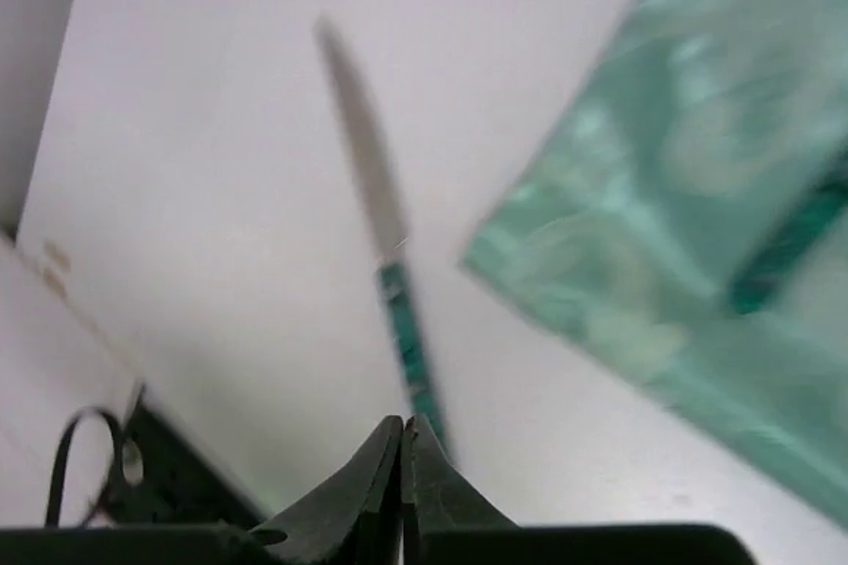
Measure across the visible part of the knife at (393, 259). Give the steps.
Physical span ≈ 19.1 cm
Endpoints: (336, 32), (440, 444)
Span in the image = √((440 − 336)² + (444 − 32)²) = 425 px
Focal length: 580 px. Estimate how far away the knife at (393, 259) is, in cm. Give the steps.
Distance = focal length × physical span / span in the image = 580 × 19.1 / 425 = 26.1 cm
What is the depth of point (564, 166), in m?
0.223
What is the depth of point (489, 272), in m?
0.245
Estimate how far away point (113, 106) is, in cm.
32.8
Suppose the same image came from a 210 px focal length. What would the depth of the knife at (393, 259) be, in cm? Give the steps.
Distance = focal length × physical span / span in the image = 210 × 19.1 / 425 = 9.4 cm
